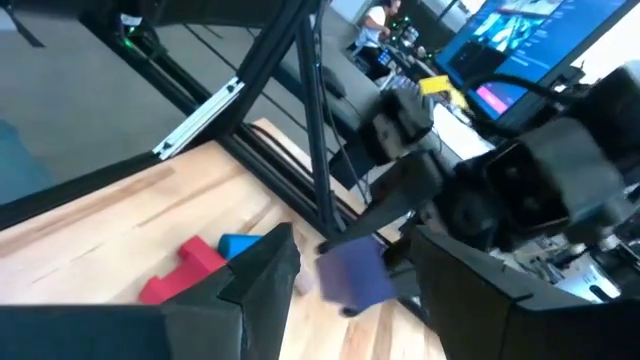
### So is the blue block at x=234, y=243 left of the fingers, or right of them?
left

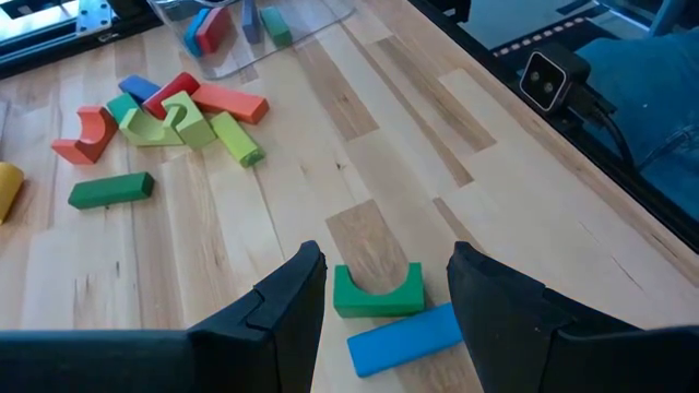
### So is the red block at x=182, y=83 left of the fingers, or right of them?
left

